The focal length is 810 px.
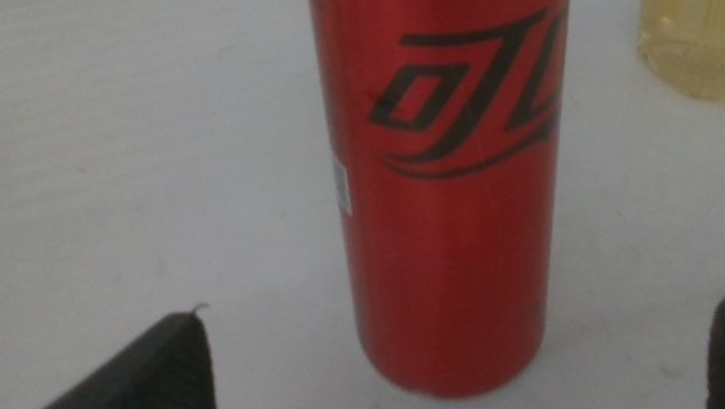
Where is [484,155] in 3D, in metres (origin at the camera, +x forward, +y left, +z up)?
(0.171, -0.026, 0.010)

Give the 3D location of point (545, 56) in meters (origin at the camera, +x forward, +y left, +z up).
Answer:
(0.163, -0.037, 0.030)

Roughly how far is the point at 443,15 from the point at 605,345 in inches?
5.34

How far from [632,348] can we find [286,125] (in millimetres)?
170

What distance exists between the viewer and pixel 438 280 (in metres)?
0.199

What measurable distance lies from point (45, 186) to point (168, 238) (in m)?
0.064

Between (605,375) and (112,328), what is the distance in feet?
0.501

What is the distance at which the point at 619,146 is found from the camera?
1.019 ft

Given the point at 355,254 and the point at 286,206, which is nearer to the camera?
the point at 355,254

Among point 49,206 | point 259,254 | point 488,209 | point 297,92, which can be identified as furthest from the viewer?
point 297,92

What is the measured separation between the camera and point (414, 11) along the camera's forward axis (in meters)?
0.147

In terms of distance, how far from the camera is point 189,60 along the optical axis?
39.2 centimetres

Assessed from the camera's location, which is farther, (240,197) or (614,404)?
(240,197)

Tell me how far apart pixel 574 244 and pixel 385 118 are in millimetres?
130

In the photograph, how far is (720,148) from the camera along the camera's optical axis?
0.304 m

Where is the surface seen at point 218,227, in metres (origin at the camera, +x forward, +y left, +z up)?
(0.298, 0.051, -0.008)

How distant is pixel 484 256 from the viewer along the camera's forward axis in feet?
0.641

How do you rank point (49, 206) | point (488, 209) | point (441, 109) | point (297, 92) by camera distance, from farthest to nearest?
point (297, 92), point (49, 206), point (488, 209), point (441, 109)

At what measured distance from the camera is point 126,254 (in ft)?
0.960

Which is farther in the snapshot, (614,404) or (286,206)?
(286,206)

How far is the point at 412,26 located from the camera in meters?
0.149

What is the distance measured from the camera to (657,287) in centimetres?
25.6
